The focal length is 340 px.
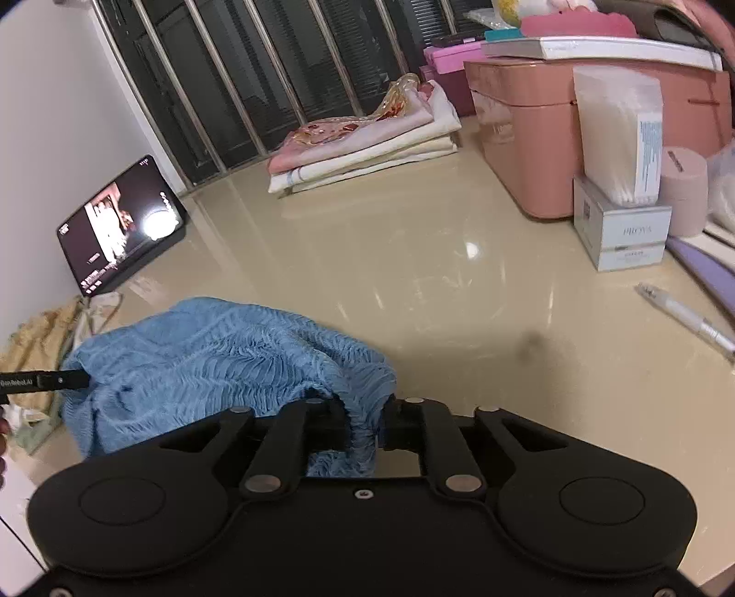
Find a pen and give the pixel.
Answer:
[689,316]

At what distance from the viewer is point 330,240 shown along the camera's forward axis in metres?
0.338

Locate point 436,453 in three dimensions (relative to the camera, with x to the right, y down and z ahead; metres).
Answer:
(0.015, 0.032, 0.066)

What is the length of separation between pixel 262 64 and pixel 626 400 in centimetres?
86.5

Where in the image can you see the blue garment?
[206, 353]

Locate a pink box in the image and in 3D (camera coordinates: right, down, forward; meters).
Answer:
(528, 137), at (0.118, -0.118, 0.205)

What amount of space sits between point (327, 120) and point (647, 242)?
0.523m

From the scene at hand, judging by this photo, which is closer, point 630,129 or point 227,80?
point 630,129

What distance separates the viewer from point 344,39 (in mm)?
600

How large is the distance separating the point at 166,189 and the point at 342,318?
0.551 meters

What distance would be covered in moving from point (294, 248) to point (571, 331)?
0.275 meters

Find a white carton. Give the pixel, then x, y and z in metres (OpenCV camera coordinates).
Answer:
(619, 234), at (0.161, -0.042, 0.167)

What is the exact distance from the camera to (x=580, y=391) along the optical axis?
145 millimetres

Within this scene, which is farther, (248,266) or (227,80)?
(227,80)

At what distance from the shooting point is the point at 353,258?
0.299m

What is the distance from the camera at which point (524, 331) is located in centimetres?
18.5

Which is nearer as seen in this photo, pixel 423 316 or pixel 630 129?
pixel 630 129

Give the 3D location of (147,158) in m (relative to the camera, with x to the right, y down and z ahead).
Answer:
(-0.444, -0.295, 0.555)

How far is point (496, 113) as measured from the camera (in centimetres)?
24.8

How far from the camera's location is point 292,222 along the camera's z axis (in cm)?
40.5

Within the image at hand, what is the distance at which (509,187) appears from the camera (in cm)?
28.5
